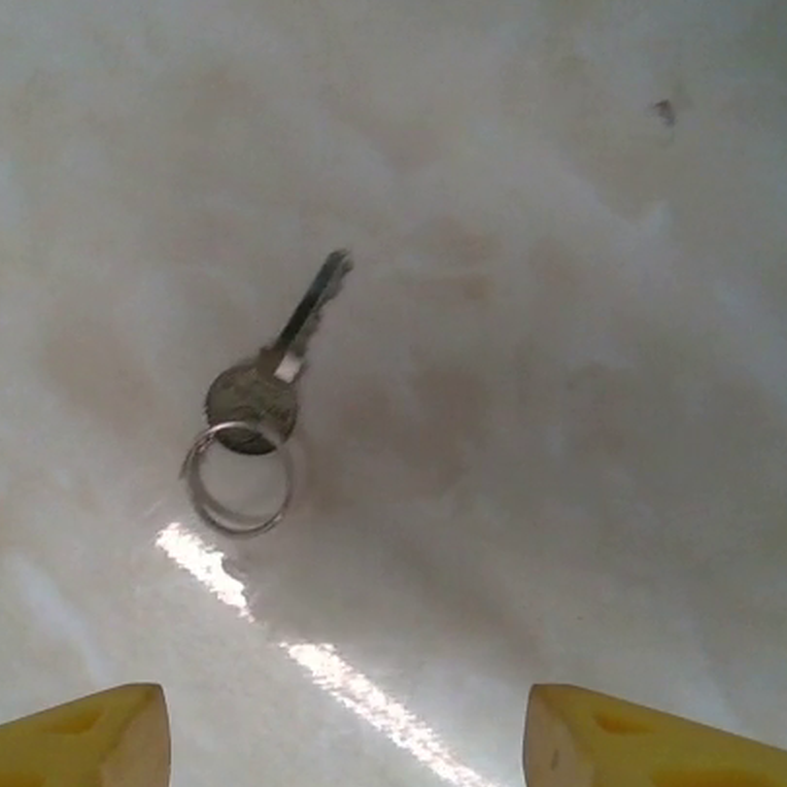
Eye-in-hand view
Distance from the jaw tips to the small silver key located at (274, 370) along the approach axis? Reply in plain English. Answer: Projected onto the approach axis, the distance from the fingertips to the small silver key located at (274, 370) comes to 0.059m.
How far do I shift left or right to line up with the small silver key located at (274, 370)? Reply in plain English. Answer: With respect to the gripper tips, the lateral displacement of the small silver key located at (274, 370) is 0.012m to the left.
In the end effector frame, what up/down move lines me up with the small silver key located at (274, 370)? Reply in plain English. Answer: According to the wrist camera, the small silver key located at (274, 370) sits relative to the claw's center line at 0.023m up.
